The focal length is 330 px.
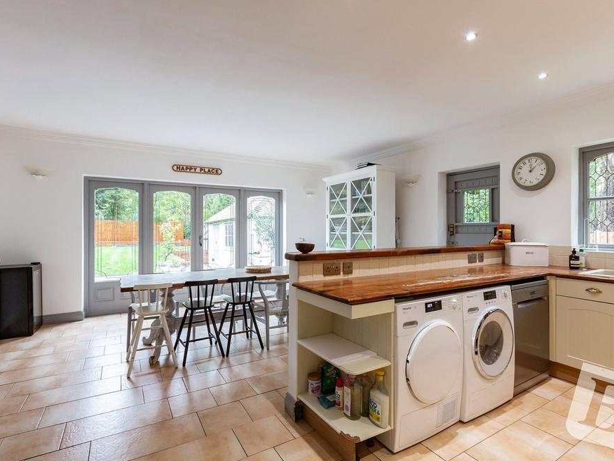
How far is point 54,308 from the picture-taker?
437 centimetres

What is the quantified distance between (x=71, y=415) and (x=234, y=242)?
373 centimetres

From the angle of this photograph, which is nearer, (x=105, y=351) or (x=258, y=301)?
(x=105, y=351)

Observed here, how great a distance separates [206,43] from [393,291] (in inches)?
78.8

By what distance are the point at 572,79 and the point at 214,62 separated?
2.93 meters

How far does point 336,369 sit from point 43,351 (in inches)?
123

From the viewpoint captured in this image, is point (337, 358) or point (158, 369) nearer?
point (337, 358)

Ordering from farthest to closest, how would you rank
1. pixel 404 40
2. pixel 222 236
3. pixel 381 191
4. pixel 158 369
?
1. pixel 222 236
2. pixel 381 191
3. pixel 158 369
4. pixel 404 40

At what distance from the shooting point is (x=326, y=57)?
2.39 metres

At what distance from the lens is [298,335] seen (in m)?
2.13

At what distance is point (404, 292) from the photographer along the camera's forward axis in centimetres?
177

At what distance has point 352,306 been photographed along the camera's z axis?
1.59 meters

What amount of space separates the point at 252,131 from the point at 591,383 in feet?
13.5

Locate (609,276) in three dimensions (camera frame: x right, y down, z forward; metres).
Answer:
(2.38, 0.36, 2.54)

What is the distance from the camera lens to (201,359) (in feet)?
10.3

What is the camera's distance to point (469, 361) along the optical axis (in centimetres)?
200

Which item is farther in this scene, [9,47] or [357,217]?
[357,217]

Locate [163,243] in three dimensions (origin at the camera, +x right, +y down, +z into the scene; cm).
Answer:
(-227, 21, 523)

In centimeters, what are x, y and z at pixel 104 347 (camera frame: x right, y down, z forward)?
(-212, 122, 346)

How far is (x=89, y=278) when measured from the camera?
4803 millimetres

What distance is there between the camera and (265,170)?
19.2 feet

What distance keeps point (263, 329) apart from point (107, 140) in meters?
3.38

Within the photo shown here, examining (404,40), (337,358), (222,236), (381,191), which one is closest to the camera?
(337,358)
